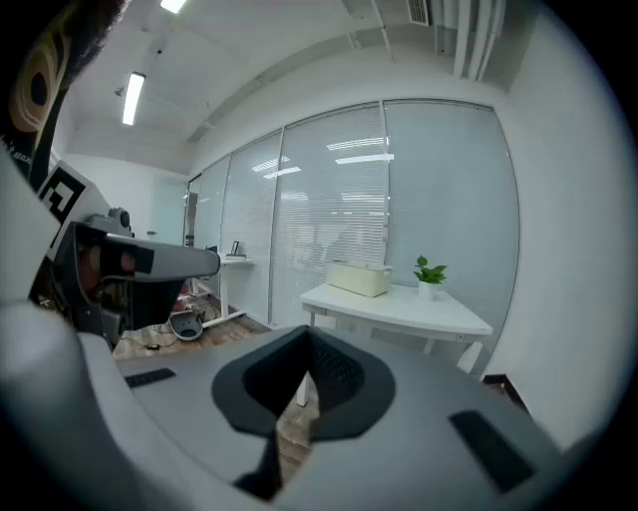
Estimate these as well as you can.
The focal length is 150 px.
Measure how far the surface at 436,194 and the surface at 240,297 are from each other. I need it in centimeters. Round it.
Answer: Best guess: 234 cm.
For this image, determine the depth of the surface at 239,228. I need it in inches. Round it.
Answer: It's 71 in away.
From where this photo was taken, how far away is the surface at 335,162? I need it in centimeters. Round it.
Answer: Maybe 123 cm.
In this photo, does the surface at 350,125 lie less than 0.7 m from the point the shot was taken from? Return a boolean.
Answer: False
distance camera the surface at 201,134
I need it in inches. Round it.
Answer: Its depth is about 99 in.
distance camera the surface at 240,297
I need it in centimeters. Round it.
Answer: Estimated at 185 cm.
